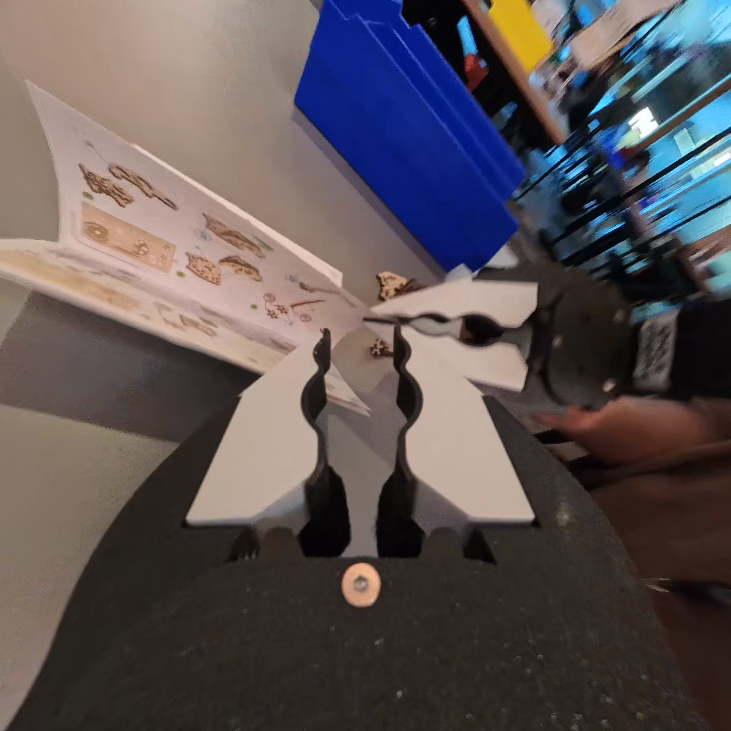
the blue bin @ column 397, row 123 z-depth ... 32.2 centimeters
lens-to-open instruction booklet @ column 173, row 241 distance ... 16.4 centimeters
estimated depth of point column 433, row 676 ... 4.1 centimeters
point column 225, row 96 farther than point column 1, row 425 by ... 16.0 centimeters
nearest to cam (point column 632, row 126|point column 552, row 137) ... point column 552, row 137
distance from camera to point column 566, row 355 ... 18.4 centimeters
